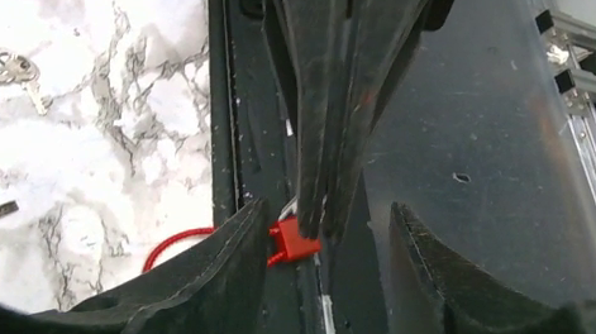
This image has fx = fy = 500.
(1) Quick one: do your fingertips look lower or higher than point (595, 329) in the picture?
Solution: higher
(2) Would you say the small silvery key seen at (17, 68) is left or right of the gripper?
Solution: left
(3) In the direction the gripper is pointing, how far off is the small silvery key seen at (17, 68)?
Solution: 196 mm
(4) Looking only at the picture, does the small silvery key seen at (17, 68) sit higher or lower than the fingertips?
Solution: higher
